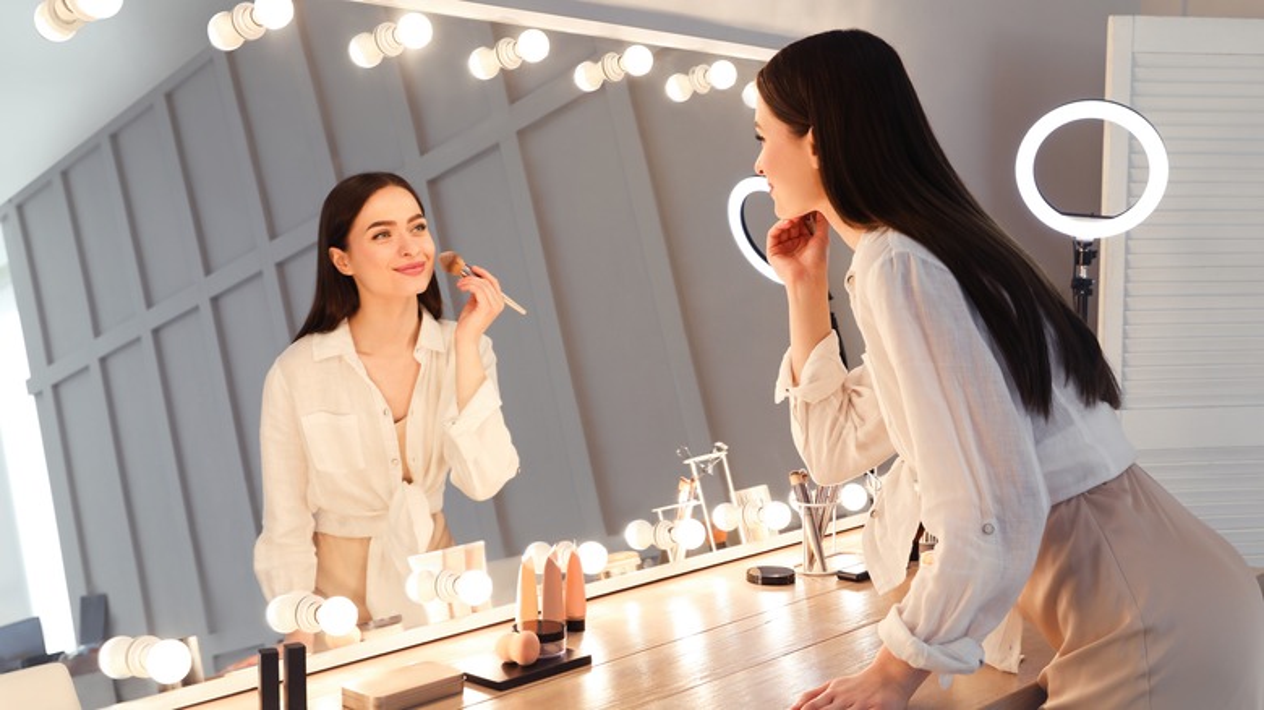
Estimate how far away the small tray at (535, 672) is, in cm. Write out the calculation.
Opposite edges: (462, 675), (592, 663)
Physical size ≈ 16.0 cm
Size in the image = √((592 − 462)² + (675 − 663)²) = 131 px
Focal length ≈ 1170 px
Depth = focal length × physical size ÷ size in the image = 1170 × 16.0 ÷ 131 = 142.9 cm
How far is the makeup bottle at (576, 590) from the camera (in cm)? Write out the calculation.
Opposite edges: (575, 549), (574, 632)
Physical size ≈ 11.6 cm
Size in the image = √((575 − 574)² + (632 − 549)²) = 83 px
Depth = focal length × physical size ÷ size in the image = 1170 × 11.6 ÷ 83 = 163.5 cm
